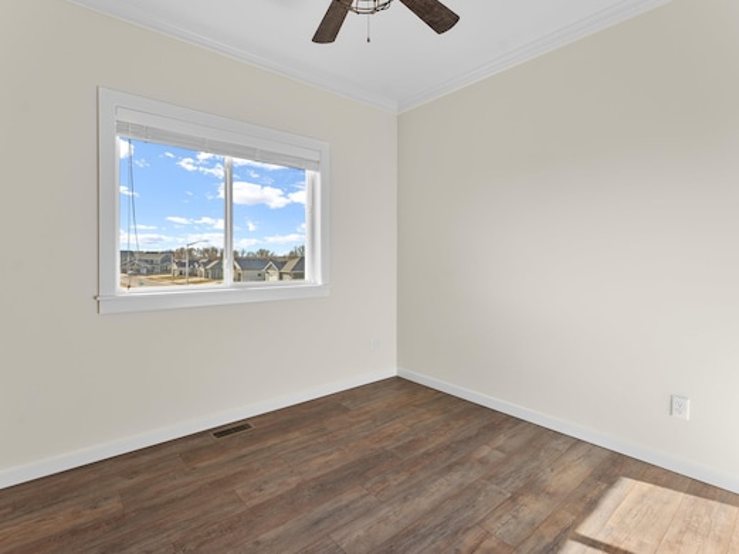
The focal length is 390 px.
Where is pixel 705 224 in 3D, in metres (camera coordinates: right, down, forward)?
(1.82, -0.28, 2.09)

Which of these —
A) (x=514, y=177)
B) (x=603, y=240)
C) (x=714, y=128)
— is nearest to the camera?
(x=714, y=128)

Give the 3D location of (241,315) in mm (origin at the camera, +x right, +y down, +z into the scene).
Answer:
(-960, 288, 2896)

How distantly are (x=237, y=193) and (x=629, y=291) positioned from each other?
9.08 ft

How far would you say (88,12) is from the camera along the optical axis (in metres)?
2.23

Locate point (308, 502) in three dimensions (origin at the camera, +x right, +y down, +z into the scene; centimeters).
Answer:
(-31, 114, 195)

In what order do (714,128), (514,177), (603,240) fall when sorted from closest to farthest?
(714,128), (603,240), (514,177)

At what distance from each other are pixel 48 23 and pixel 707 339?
3992 millimetres

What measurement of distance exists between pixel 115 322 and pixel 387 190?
256 centimetres

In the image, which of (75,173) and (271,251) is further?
(271,251)

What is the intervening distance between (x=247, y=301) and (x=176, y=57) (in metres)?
1.72

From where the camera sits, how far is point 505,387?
3034mm

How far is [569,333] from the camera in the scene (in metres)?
2.66

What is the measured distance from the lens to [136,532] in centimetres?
172

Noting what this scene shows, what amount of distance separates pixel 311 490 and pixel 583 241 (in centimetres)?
228

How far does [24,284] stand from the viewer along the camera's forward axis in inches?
81.6

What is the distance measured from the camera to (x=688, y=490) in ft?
6.64

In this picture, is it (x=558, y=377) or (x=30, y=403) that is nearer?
(x=30, y=403)

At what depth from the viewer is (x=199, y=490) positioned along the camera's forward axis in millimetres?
2031

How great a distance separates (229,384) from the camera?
2.84 meters

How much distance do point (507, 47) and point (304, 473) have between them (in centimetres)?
317

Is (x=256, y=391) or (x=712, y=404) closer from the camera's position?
(x=712, y=404)

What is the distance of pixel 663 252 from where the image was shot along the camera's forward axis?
2.23 metres
